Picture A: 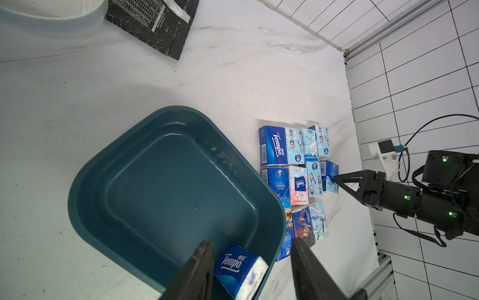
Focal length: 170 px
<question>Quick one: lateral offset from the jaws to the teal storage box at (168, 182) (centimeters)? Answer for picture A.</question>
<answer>Left: 11.2 cm</answer>
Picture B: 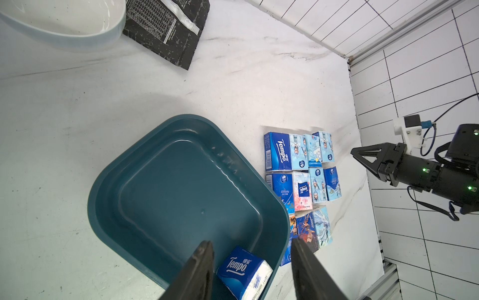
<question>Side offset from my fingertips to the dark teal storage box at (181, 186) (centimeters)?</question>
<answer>Left: 9.9 cm</answer>
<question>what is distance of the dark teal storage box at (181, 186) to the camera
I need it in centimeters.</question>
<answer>About 25.2 cm</answer>
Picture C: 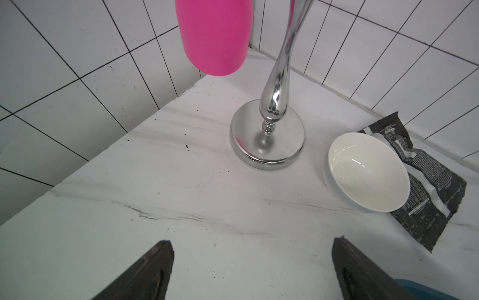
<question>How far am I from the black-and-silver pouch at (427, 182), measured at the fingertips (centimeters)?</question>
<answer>About 37.0 cm</answer>
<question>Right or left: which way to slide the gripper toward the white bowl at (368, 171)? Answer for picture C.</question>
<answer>Right</answer>
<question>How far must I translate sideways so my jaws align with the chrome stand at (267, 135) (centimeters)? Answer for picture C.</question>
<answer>Right: 3.7 cm</answer>
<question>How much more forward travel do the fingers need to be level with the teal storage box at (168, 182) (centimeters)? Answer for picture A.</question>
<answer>About 13.2 cm</answer>
